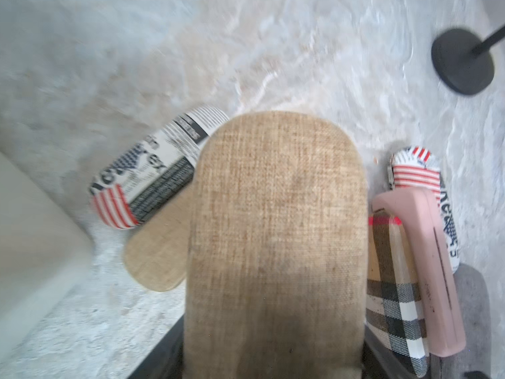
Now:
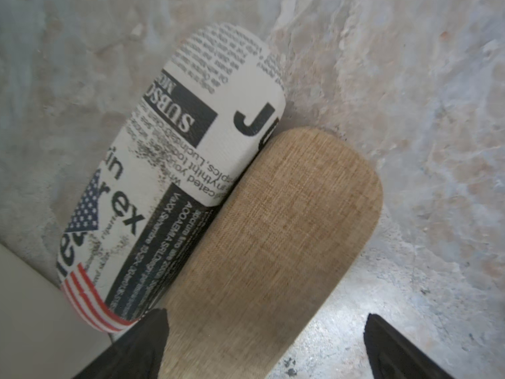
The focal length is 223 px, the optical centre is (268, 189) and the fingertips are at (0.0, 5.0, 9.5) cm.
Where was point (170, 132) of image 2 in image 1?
[187, 137]
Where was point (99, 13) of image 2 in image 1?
[150, 79]
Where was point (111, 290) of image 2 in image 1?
[136, 197]
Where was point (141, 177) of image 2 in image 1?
[168, 150]
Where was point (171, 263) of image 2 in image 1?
[171, 190]
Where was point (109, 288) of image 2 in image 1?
[135, 196]
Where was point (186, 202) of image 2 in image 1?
[188, 165]
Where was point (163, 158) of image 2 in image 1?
[182, 146]
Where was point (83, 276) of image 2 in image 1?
[117, 190]
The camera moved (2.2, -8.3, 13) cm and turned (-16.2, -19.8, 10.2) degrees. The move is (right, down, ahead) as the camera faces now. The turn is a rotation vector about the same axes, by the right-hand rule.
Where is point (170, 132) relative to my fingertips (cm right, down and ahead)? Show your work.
Same point in image 1: (187, 137)
Lens distortion: small
With the camera's turn undone = (187, 137) rotated by (16.2, 19.8, -10.2) degrees = (250, 80)
Parallax in x = 250 - 170 = 80 px
Pixels from centre = 250 - 268 = -18 px
Depth = (focal length · move right - pixels from centre · move ahead) / parallax = (223 · 2.2 - (-18) · 13) / 80 = (490.6 - (-234)) / 80 = 724.6 / 80 = 9.1 cm
Right of the camera = (x - centre x) · depth / focal length = (170 - 268) · 9.1 / 223 = -4.0 cm
Down from the camera = (y - centre y) · depth / focal length = (132 - 189) · 9.1 / 223 = -2.3 cm
From the fingertips = (right, down, depth) - fingertips = (-4.0, -2.3, 9.1) - (0.0, 5.0, 9.5) = (-4.0, -7.3, -0.4) cm
Between the fingers? no
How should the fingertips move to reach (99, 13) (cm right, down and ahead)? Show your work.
Same point in image 1: (150, 79)
Lens distortion: small
With the camera's turn undone = (150, 79) rotated by (16.2, 19.8, -10.2) degrees = (201, 28)
Parallax in x = 201 - 99 = 102 px
Pixels from centre = 201 - 268 = -67 px
Depth = (focal length · move right - pixels from centre · move ahead) / parallax = (223 · 2.2 - (-67) · 13) / 102 = (490.6 - (-871)) / 102 = 1361.6 / 102 = 13.3 cm
Right of the camera ≈ -10.0 cm
Down from the camera ≈ -9.8 cm
From the fingertips = (right, down, depth) - fingertips = (-10.0, -9.8, 13.3) - (0.0, 5.0, 9.5) = (-10.0, -14.8, 3.8) cm
Between the fingers? no
